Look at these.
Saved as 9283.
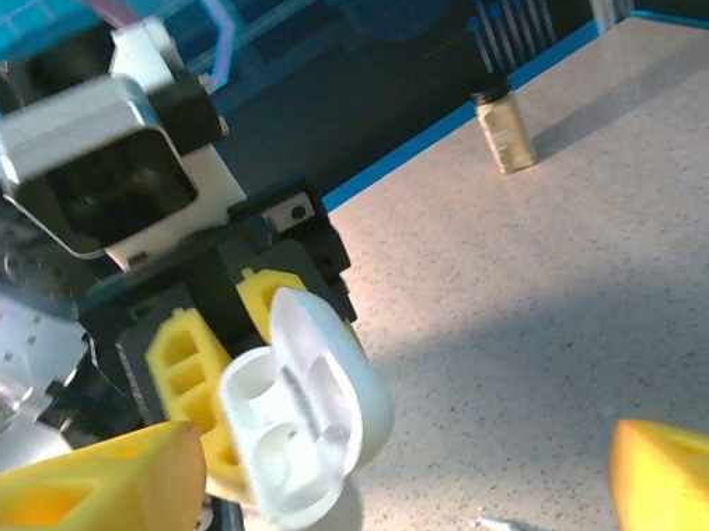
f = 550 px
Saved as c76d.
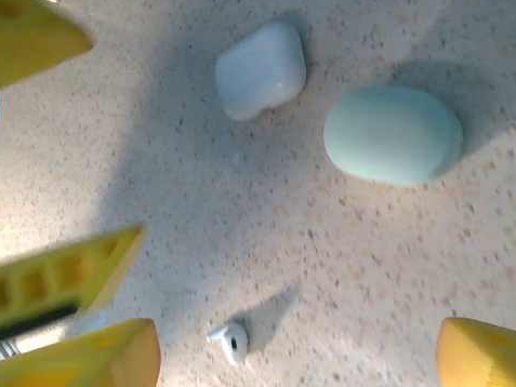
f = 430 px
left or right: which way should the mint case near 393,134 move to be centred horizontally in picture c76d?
Left.
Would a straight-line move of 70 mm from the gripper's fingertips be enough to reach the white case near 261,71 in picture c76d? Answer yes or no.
No.
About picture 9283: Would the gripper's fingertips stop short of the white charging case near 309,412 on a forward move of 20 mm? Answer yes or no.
Yes.
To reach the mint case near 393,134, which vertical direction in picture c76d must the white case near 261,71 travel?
Down.
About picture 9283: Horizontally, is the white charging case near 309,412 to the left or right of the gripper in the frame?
Left.
